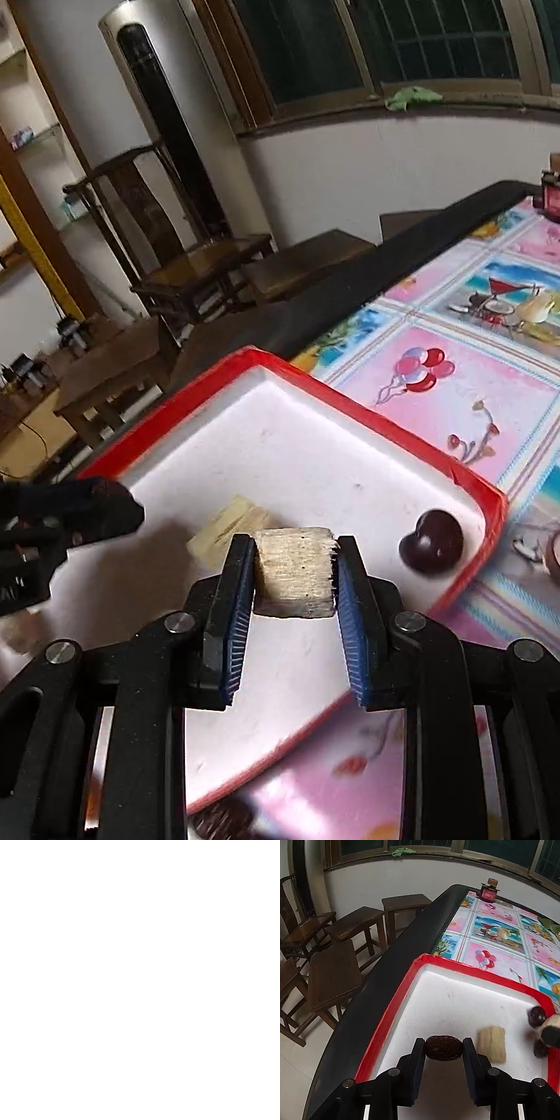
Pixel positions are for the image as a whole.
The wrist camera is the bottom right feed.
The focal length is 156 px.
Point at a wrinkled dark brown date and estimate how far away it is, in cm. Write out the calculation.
Location: (443, 1048)
Edges: (444, 1035), (444, 1061)
Apparent size = 1061 - 1035 = 26 px
Actual size ~ 2.1 cm
Depth = focal length * actual size / apparent size = 156 * 2.1 / 26 = 12.6 cm
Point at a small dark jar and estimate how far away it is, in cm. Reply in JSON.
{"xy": [489, 891], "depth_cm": 41.2}
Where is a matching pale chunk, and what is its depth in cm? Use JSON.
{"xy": [492, 1044], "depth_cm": 14.1}
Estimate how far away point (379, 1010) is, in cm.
18.1
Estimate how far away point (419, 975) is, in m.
0.210
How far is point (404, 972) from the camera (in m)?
0.220
